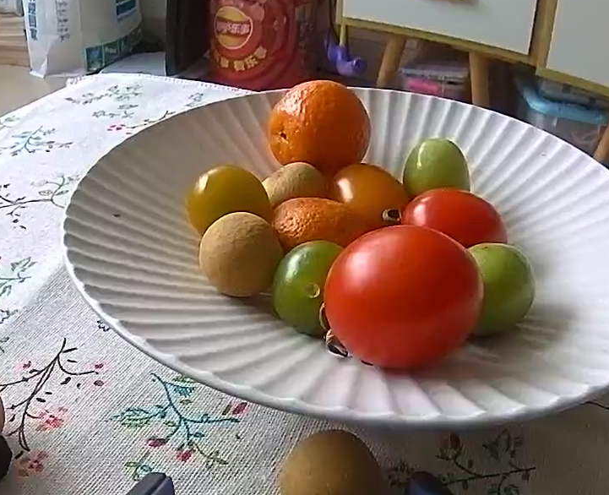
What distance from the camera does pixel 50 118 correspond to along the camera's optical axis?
15.02 inches

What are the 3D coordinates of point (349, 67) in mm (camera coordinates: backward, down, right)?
(-1172, -346, 86)

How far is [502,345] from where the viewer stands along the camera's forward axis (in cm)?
17.7

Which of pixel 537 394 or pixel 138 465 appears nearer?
pixel 537 394

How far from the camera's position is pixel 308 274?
180 mm

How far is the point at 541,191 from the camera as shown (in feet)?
0.812

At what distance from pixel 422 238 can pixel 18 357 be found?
0.142 metres

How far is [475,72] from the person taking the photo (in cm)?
111.8

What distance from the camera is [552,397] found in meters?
0.134

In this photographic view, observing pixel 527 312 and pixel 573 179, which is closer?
pixel 527 312

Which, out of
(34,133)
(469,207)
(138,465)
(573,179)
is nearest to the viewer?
(138,465)

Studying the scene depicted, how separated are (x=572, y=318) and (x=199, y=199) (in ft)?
0.417

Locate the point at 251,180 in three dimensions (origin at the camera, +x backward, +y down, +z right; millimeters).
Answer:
(-216, -23, -18)

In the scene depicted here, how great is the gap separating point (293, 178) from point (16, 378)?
0.121 metres

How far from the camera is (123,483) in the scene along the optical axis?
159 millimetres

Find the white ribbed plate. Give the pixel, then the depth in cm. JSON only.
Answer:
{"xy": [589, 237], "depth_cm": 21.8}

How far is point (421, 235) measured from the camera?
153 millimetres

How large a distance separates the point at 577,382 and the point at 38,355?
17.0cm
